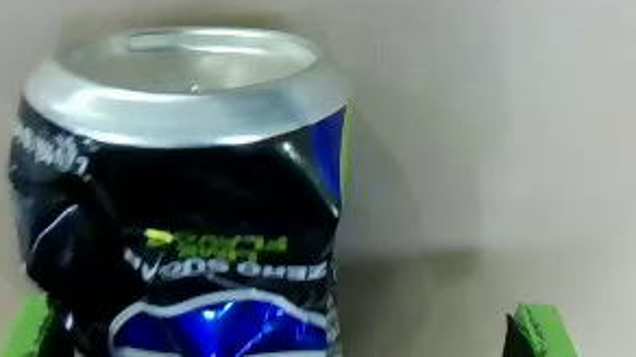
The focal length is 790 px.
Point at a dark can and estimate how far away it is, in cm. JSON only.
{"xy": [179, 155], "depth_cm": 11.1}
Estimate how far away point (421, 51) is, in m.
0.144
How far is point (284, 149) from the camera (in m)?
0.112
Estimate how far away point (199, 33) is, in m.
0.132
